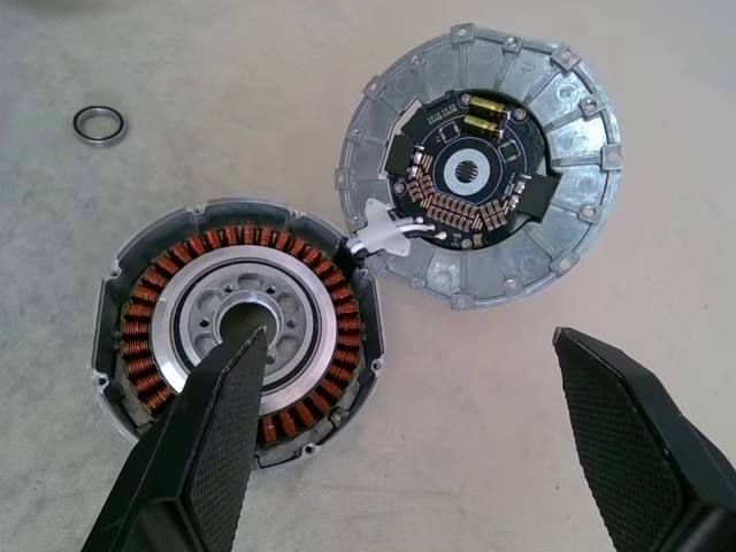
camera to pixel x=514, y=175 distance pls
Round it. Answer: 0.13 meters.
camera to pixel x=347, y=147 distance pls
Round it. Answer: 0.15 meters.
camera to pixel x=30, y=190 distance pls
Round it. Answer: 0.17 meters.
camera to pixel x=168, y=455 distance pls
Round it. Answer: 0.06 meters.
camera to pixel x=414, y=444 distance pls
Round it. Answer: 0.16 meters.
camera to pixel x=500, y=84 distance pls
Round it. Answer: 0.13 meters.
